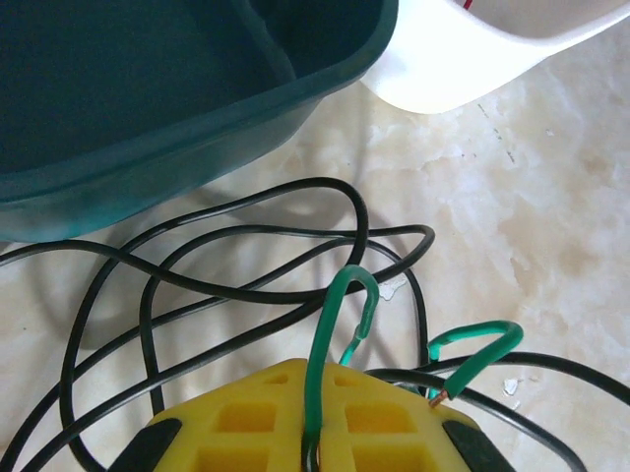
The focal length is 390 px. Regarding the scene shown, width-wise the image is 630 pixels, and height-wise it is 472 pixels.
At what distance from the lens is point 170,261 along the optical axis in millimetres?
135

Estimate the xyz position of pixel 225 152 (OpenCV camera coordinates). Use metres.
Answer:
(-0.025, -0.026, 0.117)

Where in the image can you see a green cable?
[330, 324]

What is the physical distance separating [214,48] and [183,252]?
9.1 centimetres

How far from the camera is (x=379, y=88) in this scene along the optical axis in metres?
0.179

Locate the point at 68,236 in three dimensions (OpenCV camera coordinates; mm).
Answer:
(-72, -1, 115)

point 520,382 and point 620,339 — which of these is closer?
point 520,382

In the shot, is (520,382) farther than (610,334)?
No

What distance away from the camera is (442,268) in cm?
17.6

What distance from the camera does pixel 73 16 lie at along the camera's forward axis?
0.148 metres

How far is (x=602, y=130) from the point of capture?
0.807ft

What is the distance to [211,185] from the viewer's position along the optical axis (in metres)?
0.152

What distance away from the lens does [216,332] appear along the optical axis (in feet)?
0.452

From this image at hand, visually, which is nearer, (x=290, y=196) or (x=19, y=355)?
(x=19, y=355)

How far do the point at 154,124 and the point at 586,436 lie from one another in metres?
0.232

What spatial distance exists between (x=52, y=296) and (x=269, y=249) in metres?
0.075

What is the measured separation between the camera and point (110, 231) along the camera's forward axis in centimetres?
13.5

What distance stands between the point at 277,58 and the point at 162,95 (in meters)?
0.053
